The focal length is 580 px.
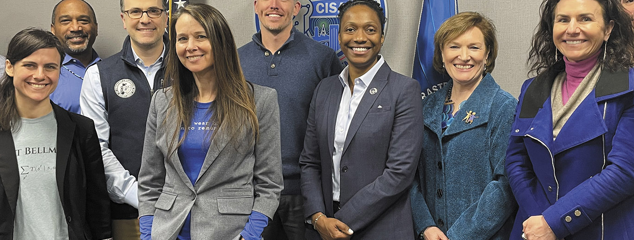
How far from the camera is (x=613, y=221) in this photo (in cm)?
197

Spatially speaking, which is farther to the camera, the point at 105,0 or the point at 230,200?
the point at 105,0

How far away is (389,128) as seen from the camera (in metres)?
2.51

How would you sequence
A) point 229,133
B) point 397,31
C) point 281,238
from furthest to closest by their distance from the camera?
point 397,31, point 281,238, point 229,133

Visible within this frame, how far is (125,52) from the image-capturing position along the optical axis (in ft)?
9.74

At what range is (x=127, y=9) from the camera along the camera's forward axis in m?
3.09

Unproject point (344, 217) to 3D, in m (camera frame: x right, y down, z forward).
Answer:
(0.12, 0.42, 2.49)

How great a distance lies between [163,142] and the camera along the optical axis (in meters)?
2.18

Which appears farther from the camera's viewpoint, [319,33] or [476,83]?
[319,33]

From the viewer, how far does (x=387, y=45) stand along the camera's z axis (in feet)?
12.3

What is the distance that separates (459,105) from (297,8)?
1.24m

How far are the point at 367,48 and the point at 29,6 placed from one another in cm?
296

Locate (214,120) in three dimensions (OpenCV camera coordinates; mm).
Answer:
(-384, -1, 2179)

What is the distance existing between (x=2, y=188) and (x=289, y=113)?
51.1 inches

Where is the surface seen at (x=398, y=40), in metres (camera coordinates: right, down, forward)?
(0.54, -0.52, 3.75)

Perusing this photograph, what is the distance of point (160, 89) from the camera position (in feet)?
7.73

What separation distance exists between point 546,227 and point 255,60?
1717 millimetres

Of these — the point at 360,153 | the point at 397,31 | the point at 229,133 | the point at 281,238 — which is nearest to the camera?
the point at 229,133

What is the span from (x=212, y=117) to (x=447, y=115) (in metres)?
1.06

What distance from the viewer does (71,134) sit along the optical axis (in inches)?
92.9

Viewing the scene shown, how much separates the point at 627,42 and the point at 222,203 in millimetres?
1598

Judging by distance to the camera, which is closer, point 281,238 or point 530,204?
point 530,204

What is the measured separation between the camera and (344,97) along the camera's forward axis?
8.78ft
